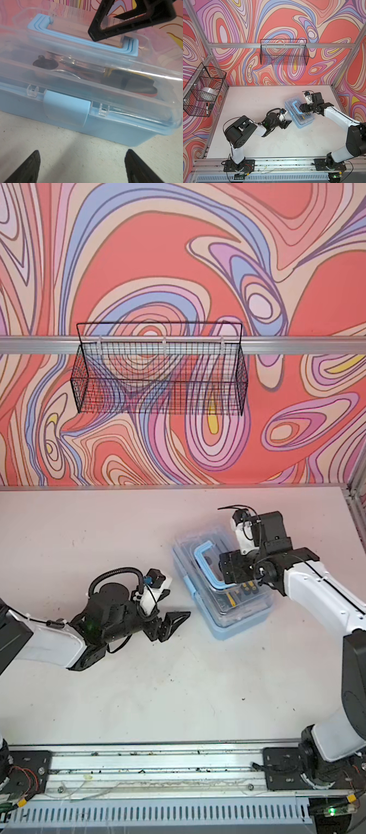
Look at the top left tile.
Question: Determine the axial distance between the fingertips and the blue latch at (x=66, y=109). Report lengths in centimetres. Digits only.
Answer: 3.3

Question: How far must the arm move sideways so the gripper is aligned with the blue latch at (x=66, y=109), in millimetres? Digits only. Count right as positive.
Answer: -15

